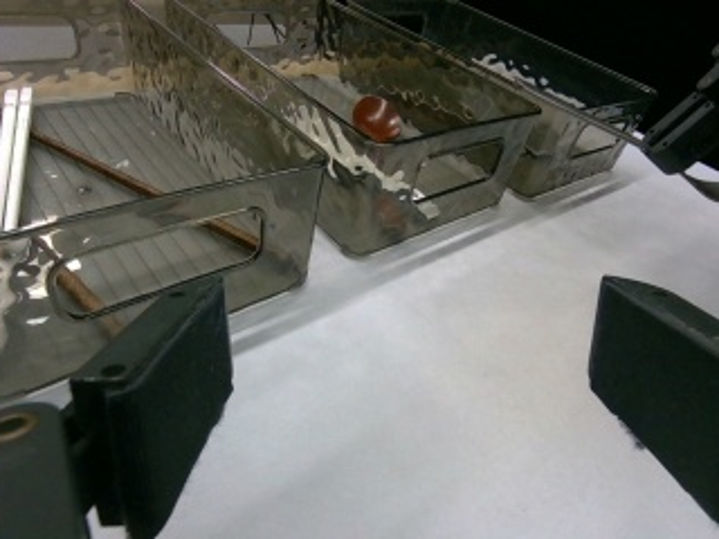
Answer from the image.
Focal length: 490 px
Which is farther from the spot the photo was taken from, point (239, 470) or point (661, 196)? point (661, 196)
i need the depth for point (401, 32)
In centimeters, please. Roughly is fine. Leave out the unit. 41
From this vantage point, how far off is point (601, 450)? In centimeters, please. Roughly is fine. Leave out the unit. 22
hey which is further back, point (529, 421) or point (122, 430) point (529, 421)
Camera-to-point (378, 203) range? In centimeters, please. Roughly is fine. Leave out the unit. 27
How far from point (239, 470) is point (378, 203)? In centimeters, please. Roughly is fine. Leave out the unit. 15
